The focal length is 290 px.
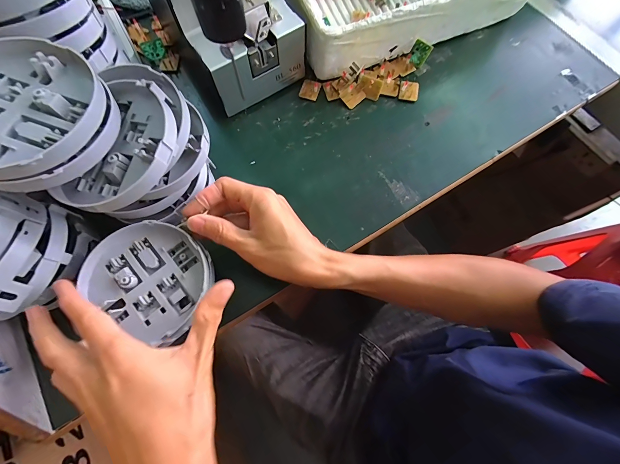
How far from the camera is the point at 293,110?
1.254 ft

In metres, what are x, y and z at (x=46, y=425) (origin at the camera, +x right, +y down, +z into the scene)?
(-0.239, 0.176, 0.262)

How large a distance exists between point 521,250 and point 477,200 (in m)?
0.405

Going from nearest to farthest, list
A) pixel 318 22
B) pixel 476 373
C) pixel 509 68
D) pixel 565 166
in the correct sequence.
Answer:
pixel 318 22 → pixel 476 373 → pixel 509 68 → pixel 565 166

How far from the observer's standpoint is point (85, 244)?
283 millimetres

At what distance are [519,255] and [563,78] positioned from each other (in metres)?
0.912

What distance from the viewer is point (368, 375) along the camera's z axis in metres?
0.458

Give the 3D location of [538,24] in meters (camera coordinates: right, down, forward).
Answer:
(0.332, -0.302, 0.421)

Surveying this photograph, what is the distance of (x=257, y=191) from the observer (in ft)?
0.844

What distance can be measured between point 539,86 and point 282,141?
358 millimetres

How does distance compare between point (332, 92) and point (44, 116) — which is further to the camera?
point (332, 92)

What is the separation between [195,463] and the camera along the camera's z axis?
17.7 centimetres

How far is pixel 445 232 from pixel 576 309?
2.973ft

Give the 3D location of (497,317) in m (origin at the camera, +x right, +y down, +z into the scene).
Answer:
(0.187, 0.086, 0.289)

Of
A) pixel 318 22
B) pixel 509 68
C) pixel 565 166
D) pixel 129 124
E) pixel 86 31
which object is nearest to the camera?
pixel 129 124

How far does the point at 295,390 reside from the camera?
46.7cm

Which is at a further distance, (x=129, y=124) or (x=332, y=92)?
(x=332, y=92)

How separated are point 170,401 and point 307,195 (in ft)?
0.778

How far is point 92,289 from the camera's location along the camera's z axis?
0.829 ft

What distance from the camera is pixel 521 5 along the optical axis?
1.335 feet

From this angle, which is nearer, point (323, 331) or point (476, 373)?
point (476, 373)

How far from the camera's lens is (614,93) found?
40.0 cm

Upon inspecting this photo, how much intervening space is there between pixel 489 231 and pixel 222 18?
93.7cm
